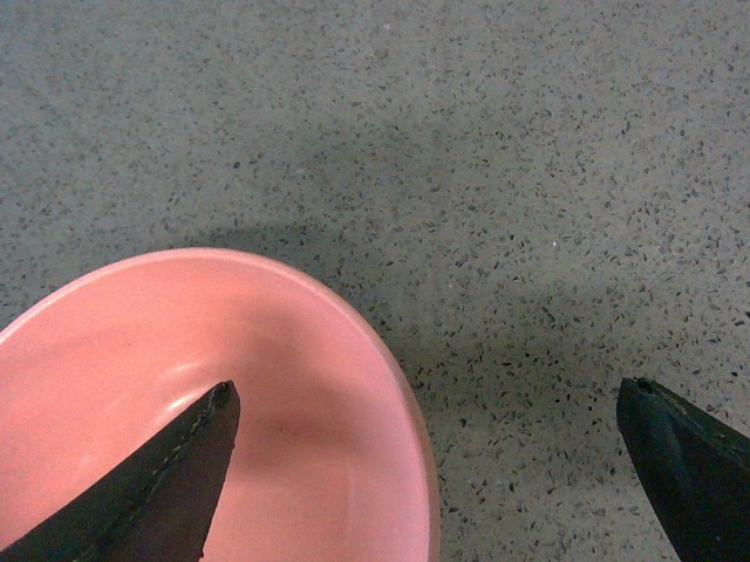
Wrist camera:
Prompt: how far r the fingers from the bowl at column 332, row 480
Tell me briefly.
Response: Around 0.068 meters, I'd say.

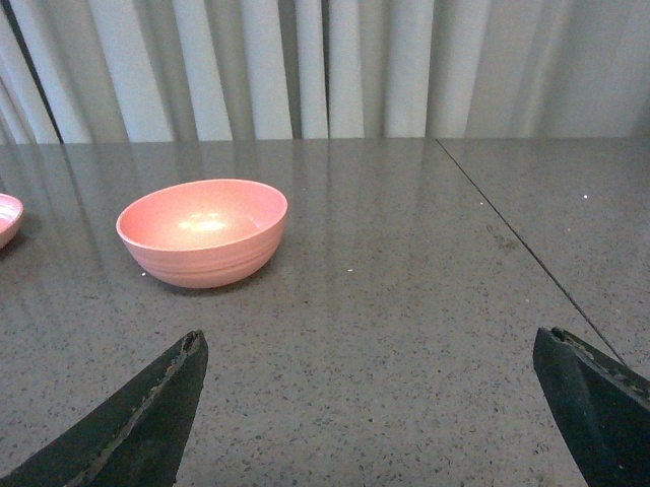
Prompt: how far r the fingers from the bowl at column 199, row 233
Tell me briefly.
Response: Around 0.318 meters, I'd say.

